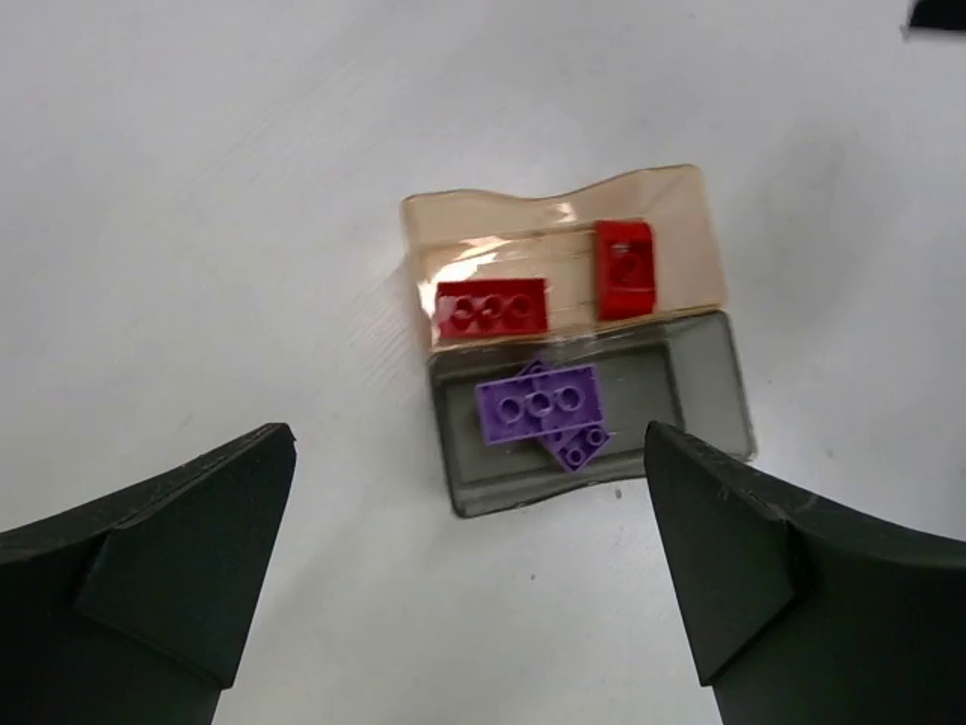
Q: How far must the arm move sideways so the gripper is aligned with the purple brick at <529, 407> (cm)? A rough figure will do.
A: 3 to the right
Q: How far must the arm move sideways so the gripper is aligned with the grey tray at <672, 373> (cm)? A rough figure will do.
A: 12 to the right
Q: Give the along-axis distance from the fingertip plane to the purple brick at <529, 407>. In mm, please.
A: 92
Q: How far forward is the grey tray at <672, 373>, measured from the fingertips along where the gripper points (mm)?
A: 147
